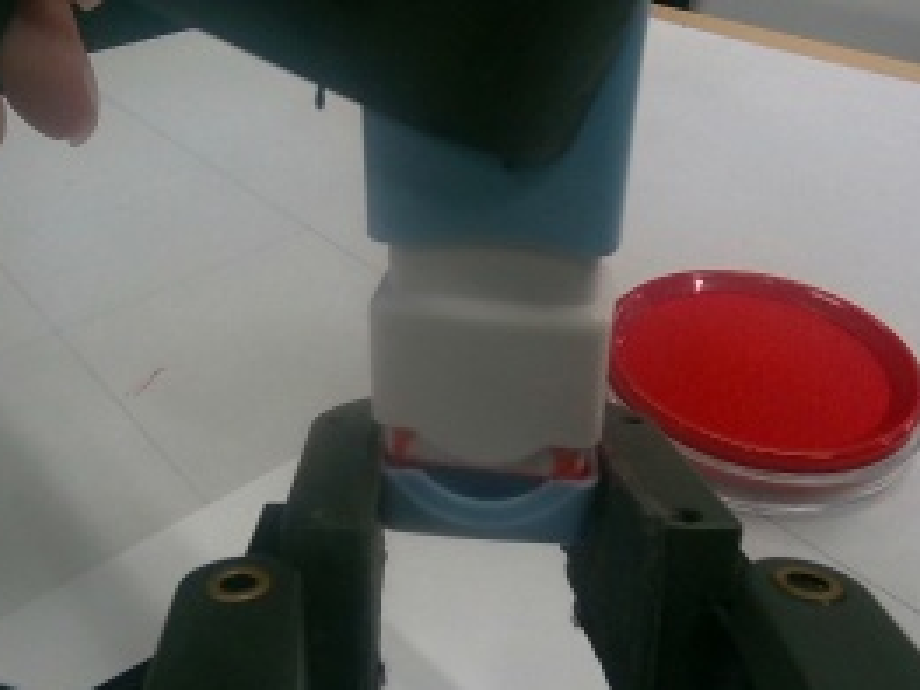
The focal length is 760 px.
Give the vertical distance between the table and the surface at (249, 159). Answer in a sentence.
The surface at (249, 159) is 0.0 centimetres above the table.
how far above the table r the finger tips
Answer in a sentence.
The fingertips are 5.1 centimetres off the table.
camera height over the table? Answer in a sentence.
The camera is 13.2 centimetres above the table.
